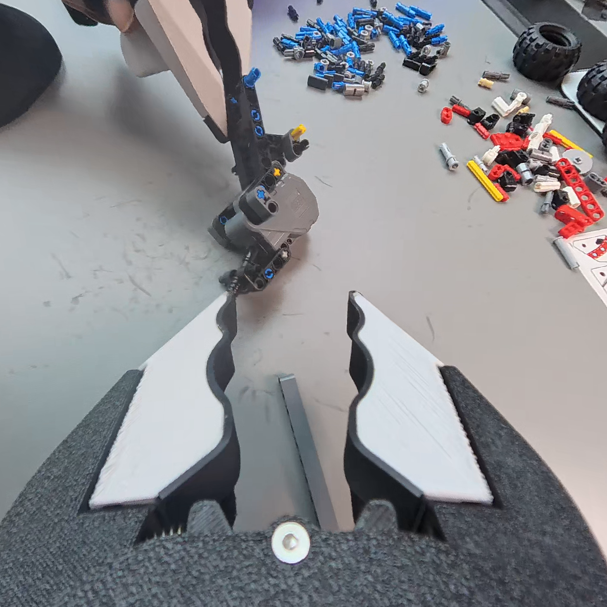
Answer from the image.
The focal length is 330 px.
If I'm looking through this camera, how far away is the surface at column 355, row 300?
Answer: 127 millimeters
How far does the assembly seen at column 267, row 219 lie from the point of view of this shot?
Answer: 165 millimeters
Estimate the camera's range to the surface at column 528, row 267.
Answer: 230 millimeters
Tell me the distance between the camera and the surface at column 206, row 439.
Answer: 70 millimeters
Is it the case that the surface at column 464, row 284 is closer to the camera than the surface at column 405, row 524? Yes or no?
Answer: no
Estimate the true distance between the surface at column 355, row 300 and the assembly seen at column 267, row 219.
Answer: 66 millimeters
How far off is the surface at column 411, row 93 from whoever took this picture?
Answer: 305 millimeters
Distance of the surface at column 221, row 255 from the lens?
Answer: 203 millimeters
